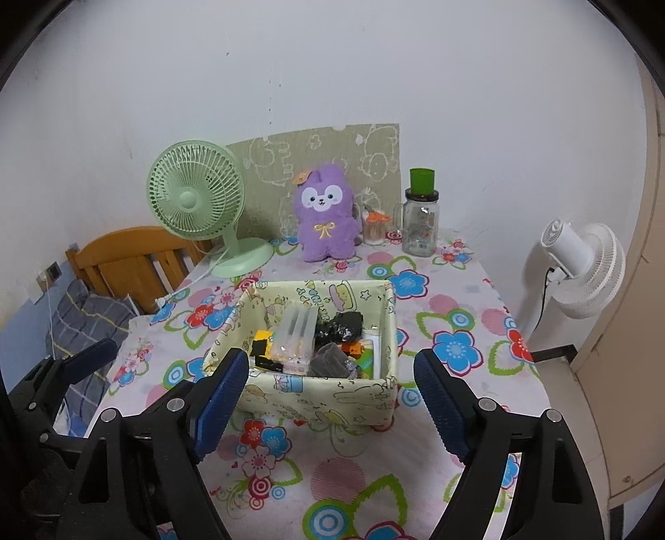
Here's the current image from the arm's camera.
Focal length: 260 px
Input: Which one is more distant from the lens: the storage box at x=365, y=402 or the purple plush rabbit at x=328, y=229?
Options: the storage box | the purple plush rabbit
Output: the purple plush rabbit
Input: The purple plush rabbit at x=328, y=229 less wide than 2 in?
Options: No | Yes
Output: No
